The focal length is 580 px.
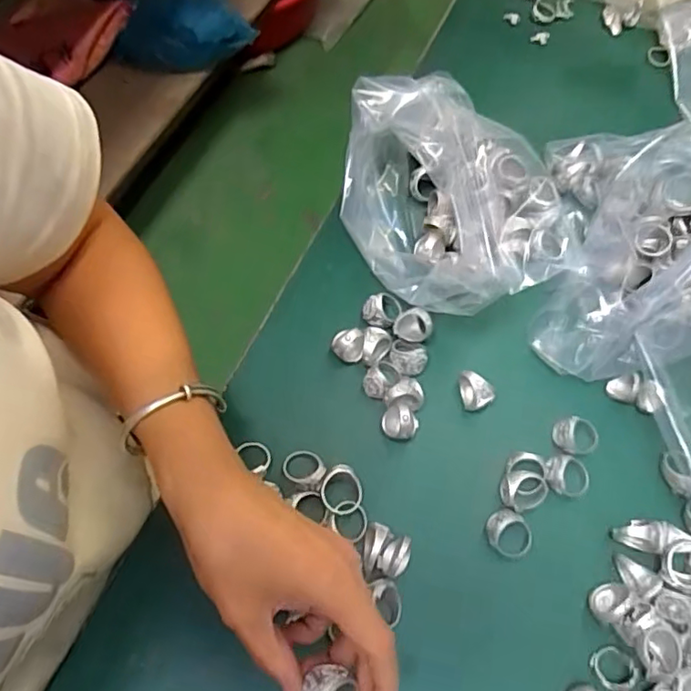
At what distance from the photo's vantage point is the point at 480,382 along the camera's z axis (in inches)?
15.09

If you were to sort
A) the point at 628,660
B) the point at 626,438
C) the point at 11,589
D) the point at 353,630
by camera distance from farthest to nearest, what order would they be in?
1. the point at 626,438
2. the point at 628,660
3. the point at 353,630
4. the point at 11,589

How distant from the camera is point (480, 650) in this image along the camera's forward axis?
1.131 ft

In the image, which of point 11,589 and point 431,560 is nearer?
point 11,589

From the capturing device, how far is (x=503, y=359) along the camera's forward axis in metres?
0.414

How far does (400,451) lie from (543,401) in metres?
0.107

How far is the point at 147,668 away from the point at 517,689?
214mm

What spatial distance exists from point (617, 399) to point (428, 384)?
5.14 inches

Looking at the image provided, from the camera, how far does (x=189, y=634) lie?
0.339 metres

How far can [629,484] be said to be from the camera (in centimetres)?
38.1

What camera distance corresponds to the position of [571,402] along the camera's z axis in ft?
1.324

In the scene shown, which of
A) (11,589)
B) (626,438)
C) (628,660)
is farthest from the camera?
(626,438)

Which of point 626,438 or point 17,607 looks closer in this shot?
point 17,607

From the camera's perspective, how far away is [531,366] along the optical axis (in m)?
0.412

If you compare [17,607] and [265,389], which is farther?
[265,389]

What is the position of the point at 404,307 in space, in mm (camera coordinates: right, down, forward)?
(41, -26, 404)

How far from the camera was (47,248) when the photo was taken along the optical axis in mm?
302

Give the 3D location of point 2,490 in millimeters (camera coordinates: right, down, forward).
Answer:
(-125, 53, 210)

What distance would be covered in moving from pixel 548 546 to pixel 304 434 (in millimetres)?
171

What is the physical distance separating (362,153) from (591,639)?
1.157 feet

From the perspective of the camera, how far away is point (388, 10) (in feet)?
4.996

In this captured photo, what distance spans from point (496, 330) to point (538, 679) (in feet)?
0.728

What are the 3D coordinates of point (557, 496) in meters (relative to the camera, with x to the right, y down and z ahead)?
(0.137, 0.097, 0.372)
